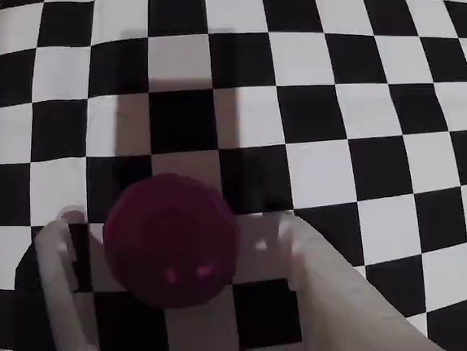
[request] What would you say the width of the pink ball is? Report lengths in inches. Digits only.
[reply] 1.3
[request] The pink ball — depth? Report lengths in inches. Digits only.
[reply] 3.9
